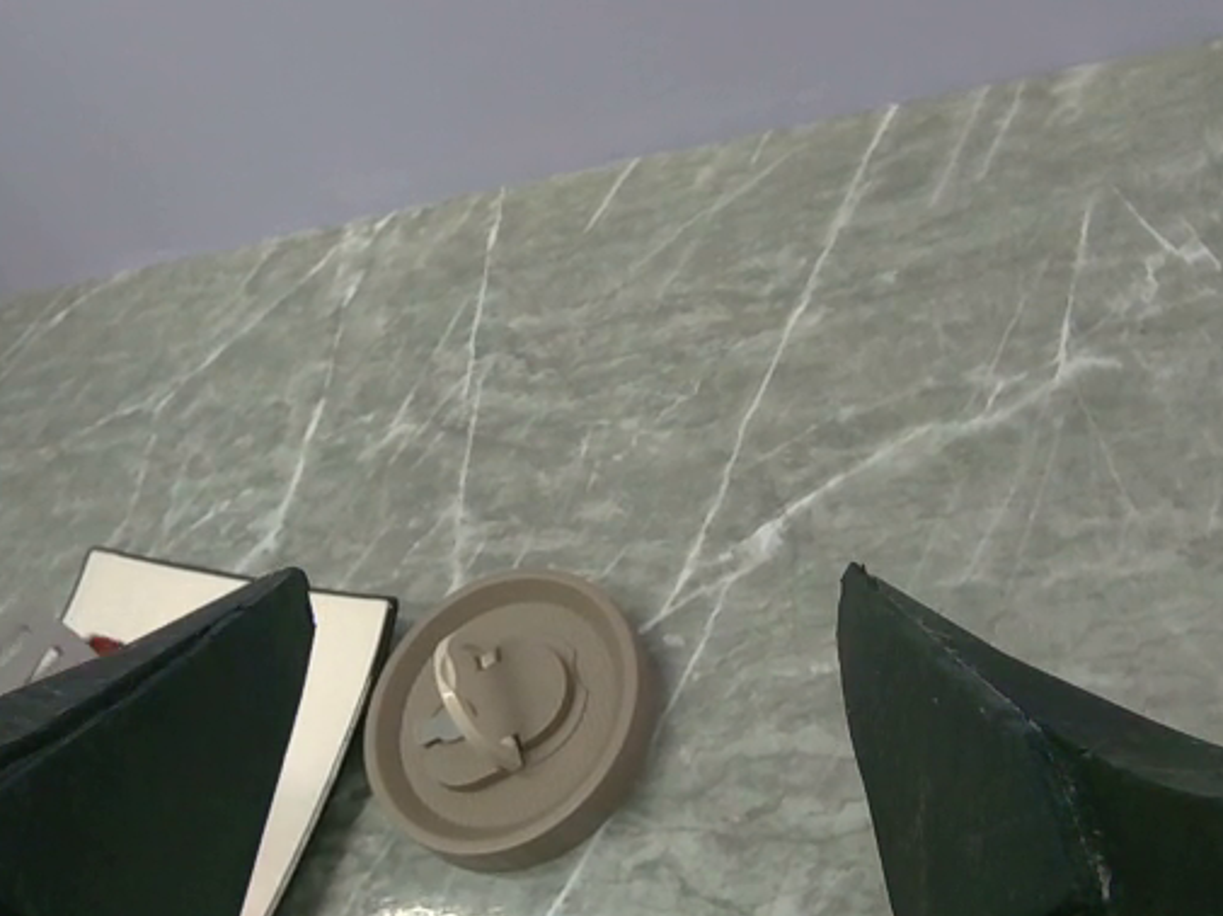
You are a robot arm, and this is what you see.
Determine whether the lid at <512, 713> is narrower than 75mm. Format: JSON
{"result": false}
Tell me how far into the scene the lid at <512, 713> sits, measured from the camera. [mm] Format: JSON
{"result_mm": 356}
